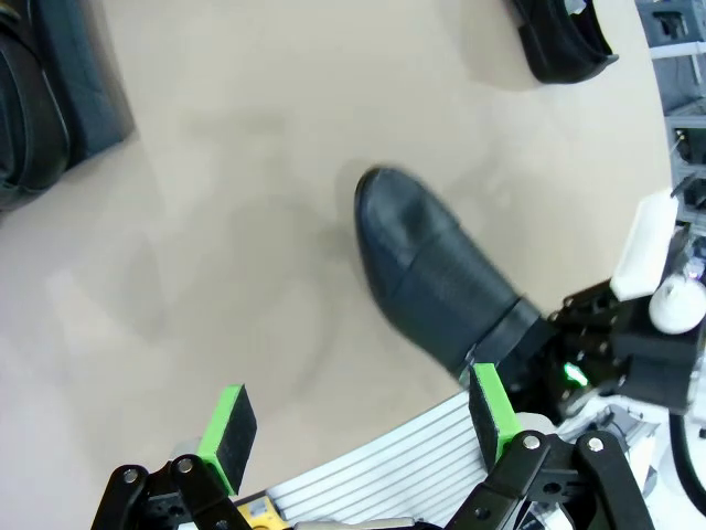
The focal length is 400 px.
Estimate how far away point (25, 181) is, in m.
0.163
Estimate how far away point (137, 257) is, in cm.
31.0
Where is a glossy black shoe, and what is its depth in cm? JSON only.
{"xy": [445, 297], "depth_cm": 28.9}
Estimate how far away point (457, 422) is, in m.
0.657
